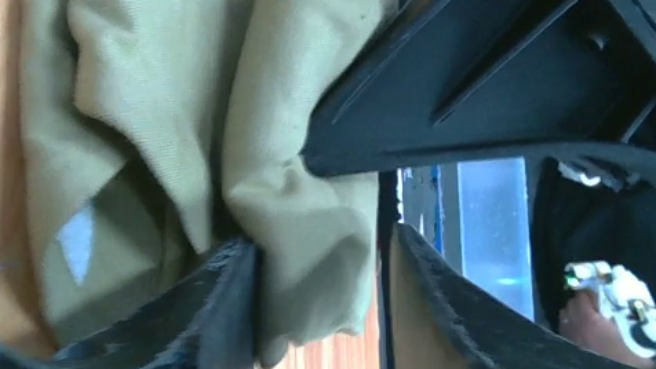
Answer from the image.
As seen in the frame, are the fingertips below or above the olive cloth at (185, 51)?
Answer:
The fingertips appear below the olive cloth at (185, 51) in the frame.
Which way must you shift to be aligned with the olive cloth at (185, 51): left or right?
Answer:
That's left.
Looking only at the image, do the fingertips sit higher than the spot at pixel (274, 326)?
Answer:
Yes.
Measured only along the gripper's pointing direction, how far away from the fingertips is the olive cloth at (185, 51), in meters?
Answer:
Still 0.014 m.
